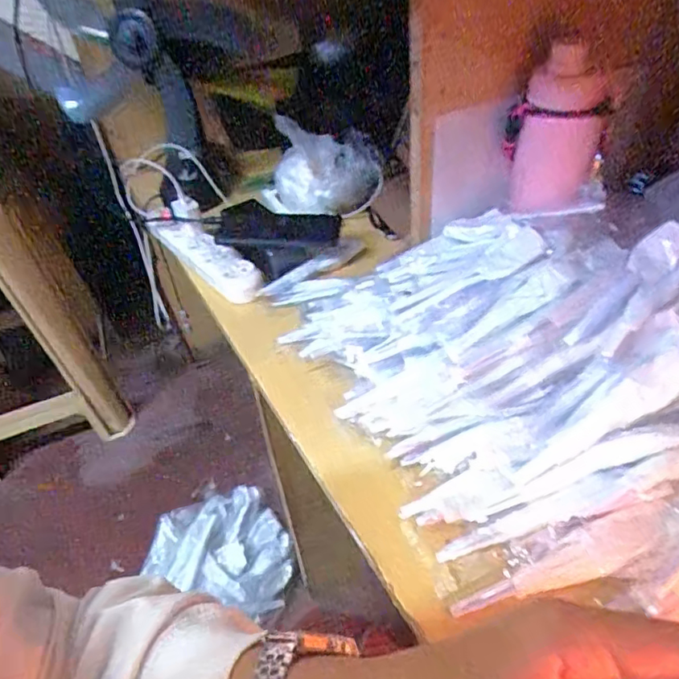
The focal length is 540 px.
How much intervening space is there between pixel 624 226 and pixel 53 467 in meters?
1.240

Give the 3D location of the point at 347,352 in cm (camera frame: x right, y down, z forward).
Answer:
(0.9, 1.4, 55.4)

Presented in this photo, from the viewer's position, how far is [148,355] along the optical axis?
132.7cm

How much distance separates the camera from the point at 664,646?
16.9cm

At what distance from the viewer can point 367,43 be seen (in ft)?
3.037

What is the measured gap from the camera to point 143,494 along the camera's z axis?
1249mm

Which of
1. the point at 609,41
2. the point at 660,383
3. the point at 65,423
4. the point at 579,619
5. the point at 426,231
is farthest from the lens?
the point at 65,423

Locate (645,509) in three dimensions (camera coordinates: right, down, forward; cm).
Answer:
(21.3, 11.9, 37.7)

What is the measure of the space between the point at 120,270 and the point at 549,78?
888mm

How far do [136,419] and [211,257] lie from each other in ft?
2.411

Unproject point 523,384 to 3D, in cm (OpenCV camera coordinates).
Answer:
(15.1, 3.7, 44.4)

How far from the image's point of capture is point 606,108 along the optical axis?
49.8 centimetres

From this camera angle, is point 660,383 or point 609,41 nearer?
point 660,383

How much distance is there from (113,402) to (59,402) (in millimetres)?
169

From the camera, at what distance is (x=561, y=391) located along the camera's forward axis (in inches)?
17.05

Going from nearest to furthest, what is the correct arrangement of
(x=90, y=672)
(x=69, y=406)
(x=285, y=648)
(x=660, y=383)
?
(x=285, y=648) → (x=90, y=672) → (x=660, y=383) → (x=69, y=406)

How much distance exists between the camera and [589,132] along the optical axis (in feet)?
1.674

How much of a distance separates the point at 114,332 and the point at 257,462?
17.92 inches

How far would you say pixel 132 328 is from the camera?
1253 millimetres

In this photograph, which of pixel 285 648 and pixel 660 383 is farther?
pixel 660 383

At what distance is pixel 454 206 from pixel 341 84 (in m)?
0.547

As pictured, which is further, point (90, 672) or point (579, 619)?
point (90, 672)

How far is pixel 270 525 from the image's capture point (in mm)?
1026
